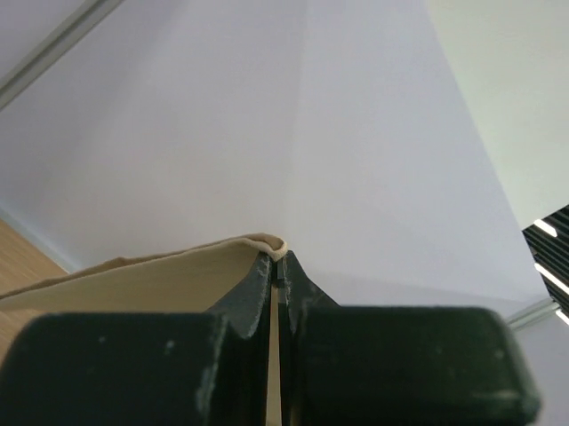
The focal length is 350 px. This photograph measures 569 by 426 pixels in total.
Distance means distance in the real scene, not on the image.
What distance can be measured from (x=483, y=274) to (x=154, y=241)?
2.775 feet

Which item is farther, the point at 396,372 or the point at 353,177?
the point at 353,177

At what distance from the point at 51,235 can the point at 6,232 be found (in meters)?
0.086

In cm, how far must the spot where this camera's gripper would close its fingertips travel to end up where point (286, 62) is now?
60.7

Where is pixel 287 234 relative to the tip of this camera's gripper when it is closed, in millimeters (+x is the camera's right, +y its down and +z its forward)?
(9, 29, 680)

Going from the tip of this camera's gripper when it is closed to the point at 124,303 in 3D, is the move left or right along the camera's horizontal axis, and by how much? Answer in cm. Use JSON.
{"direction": "left", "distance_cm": 7.2}

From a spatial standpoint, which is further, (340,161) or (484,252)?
(484,252)

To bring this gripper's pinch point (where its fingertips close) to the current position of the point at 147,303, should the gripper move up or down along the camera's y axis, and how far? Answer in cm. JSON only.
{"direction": "down", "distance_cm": 2.3}

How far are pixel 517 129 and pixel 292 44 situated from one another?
52.9 cm

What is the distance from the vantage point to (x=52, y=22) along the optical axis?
0.565 meters

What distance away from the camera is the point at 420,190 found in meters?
0.805

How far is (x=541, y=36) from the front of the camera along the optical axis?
0.682m

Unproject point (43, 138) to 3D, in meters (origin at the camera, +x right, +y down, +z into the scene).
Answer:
(-0.488, -0.154, 0.696)

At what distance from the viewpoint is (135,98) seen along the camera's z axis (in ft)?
2.220

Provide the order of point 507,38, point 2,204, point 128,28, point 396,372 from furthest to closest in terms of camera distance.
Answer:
1. point 2,204
2. point 507,38
3. point 128,28
4. point 396,372

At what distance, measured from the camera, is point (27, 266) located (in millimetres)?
705

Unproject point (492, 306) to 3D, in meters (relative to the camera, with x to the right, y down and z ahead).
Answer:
(0.583, 0.259, 0.975)

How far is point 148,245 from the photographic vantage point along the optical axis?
0.813 metres

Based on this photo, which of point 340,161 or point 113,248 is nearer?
point 340,161

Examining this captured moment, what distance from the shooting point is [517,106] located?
0.740 m

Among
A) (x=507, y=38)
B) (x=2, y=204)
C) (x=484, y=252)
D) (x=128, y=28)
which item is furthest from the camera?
(x=484, y=252)

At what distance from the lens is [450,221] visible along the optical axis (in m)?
0.845

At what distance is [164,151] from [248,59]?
25.1cm

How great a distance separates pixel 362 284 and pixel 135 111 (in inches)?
26.26

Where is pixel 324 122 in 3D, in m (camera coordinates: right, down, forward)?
(0.080, -0.191, 0.724)

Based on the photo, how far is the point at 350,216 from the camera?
32.38 inches

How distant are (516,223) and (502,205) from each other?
7.3 centimetres
